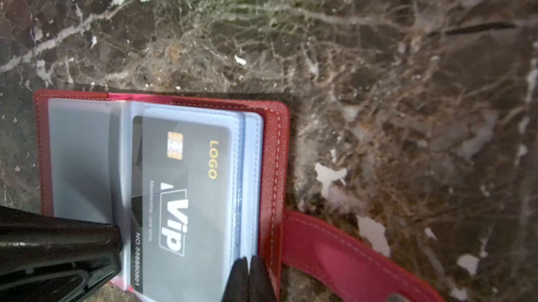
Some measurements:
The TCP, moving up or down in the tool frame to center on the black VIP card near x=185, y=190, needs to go 1.3 centimetres up.
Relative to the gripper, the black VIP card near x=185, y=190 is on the left.
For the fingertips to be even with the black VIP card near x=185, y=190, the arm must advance 2.8 centimetres.
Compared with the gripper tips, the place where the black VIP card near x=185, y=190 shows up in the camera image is higher.
